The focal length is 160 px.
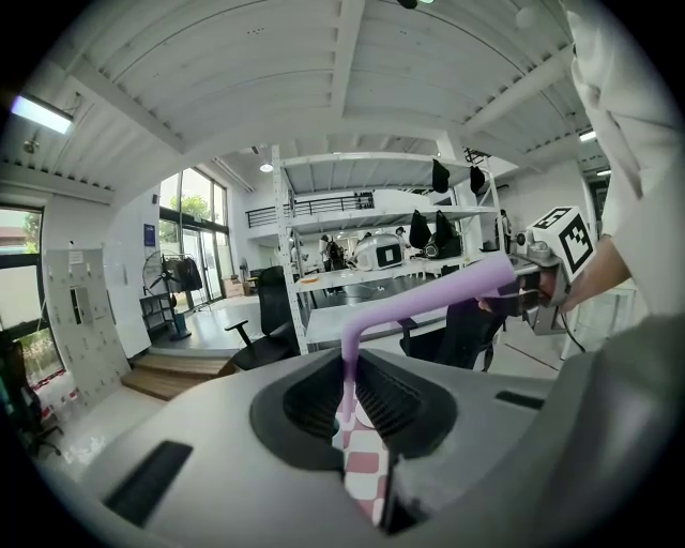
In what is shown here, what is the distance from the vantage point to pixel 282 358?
1115 millimetres

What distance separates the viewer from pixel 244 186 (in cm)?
572.0

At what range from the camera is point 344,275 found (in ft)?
3.685

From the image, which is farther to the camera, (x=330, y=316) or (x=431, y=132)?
(x=431, y=132)

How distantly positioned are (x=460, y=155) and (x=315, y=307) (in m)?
2.905

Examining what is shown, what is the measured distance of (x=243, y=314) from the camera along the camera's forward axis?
294.1 centimetres

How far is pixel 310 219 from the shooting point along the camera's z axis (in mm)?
961

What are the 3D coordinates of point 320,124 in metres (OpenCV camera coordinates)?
(-0.261, -1.611, 1.389)

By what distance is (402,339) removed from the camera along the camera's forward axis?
1.181 metres

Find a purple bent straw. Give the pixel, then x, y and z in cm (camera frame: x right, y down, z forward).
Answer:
[427, 302], at (3.6, 1.3, 6.5)

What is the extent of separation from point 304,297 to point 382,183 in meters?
1.404

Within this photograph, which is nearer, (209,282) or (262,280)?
(262,280)

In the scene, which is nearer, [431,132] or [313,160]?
[313,160]

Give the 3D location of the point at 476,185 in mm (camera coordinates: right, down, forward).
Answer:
(1144, -748, 1064)

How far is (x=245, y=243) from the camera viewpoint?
19.575 ft

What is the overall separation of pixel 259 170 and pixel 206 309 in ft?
19.438

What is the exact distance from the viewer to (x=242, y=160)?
14.874ft

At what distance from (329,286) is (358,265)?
1.214 ft
